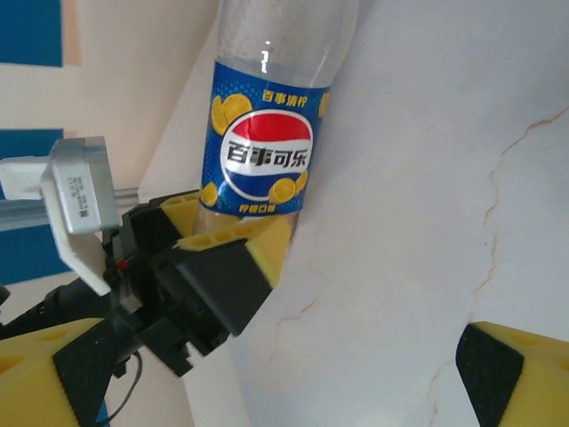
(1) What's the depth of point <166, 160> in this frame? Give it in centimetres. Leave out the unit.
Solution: 52
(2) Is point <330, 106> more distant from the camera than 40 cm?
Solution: No
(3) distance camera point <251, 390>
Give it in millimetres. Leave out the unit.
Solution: 398
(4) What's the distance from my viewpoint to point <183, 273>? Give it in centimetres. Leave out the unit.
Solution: 17
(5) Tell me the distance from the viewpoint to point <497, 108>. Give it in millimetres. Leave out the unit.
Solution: 148
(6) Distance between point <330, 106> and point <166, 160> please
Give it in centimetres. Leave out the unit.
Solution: 35
